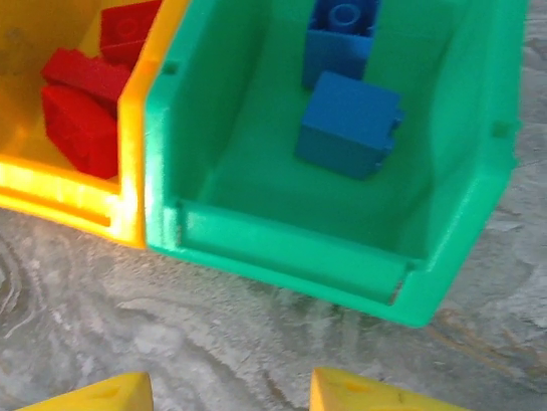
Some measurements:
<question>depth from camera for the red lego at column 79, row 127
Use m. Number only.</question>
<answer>0.193</answer>
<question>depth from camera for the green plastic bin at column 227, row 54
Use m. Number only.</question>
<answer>0.180</answer>
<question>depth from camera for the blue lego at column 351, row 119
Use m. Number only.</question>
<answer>0.177</answer>
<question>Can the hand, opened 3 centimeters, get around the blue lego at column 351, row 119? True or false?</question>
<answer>false</answer>
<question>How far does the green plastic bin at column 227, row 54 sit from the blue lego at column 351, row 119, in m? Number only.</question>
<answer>0.064</answer>
